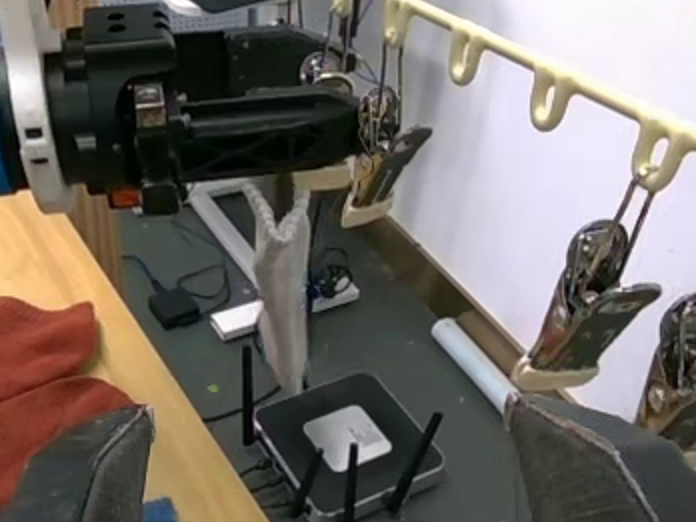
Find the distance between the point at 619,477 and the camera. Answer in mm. About 75 millimeters.
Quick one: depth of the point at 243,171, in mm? Estimated at 291 millimeters.
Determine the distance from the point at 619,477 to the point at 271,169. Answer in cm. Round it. That's roughly 23 centimeters.
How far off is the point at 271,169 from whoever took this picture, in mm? Maybe 293 millimeters.
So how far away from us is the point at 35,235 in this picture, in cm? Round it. I'd say 60 centimeters.
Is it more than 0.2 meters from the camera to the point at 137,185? yes
